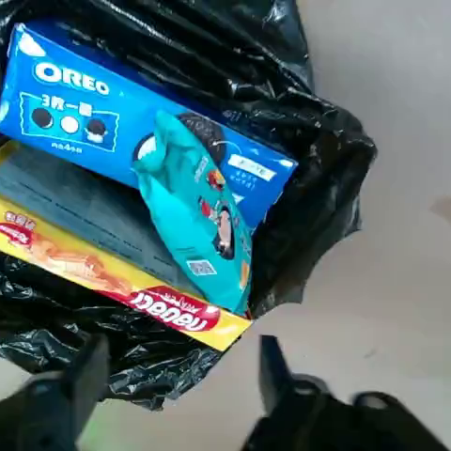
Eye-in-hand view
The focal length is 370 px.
gripper has to go right for the blue packet @ x=73, y=103?
No
For this image, determine the depth of the black bag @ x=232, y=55.
20 cm
Compute the up-down displacement of the blue packet @ x=73, y=103 from the gripper's pointing axis in the tool frame.
11 cm up
I'm aiming for the black bag: left or right from here?
Right
Determine the axial distance between the fingertips and the blue packet @ x=73, y=103.
6 cm
